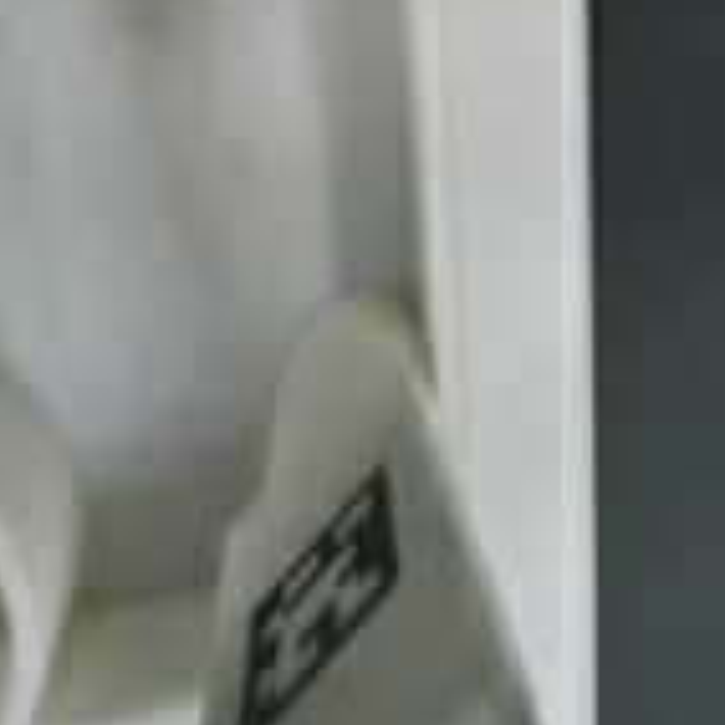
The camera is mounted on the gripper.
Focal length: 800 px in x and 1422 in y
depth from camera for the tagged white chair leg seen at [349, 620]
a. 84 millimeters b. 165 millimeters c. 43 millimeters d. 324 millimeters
a. 84 millimeters
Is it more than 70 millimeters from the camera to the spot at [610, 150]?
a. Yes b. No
a. Yes
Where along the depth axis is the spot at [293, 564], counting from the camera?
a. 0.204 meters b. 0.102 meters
b. 0.102 meters
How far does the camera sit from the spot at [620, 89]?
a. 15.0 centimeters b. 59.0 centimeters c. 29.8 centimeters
a. 15.0 centimeters
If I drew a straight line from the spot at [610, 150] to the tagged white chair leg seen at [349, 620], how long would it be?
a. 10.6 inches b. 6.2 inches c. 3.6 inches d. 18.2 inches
c. 3.6 inches
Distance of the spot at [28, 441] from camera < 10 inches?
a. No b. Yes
b. Yes
